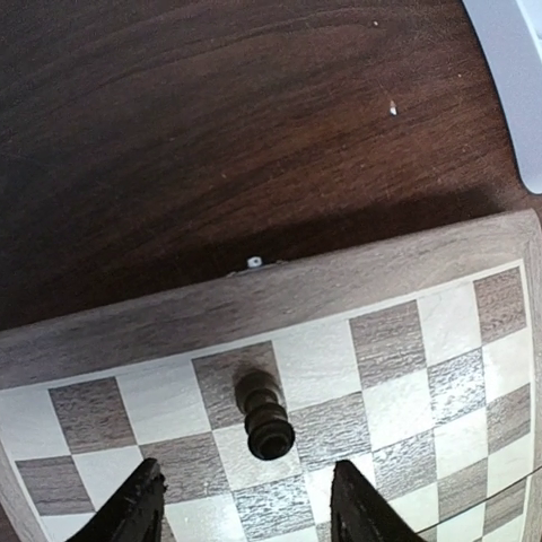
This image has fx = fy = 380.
What's the approach distance from the fingertips to the checkered board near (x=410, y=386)? Reply in plain English. Answer: 5.1 centimeters ahead.
Looking through the gripper camera, what's the vertical distance between the gripper's aim line and the white tray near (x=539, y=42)? Reply in plain English. Answer: 14.6 centimeters up.
Depth to the white tray, please. Reply in plain English. Answer: 12.7 centimeters.
